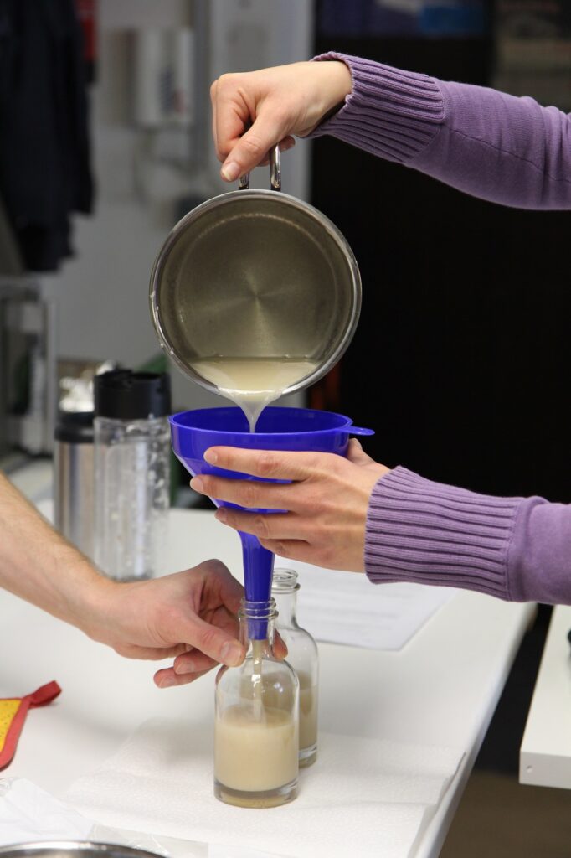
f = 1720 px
I'd like the distance from the camera to the shaker with white granules.

5.7 ft

distance camera the stainless steel saucepan

4.4 ft

Is the ribbed sweater cuff @ (437, 534) at less than 2 ft from the camera? True or false?

false

distance from camera to the metal thermos?

5.9 ft

Tell me how far into the scene the glass bottle @ (255, 719) sits, measured from the camera.

4.2 ft

How much distance separates the camera from the spot at pixel (15, 541)?

5.0 ft

camera to the spot at pixel (37, 565) distance pls

4.9 ft

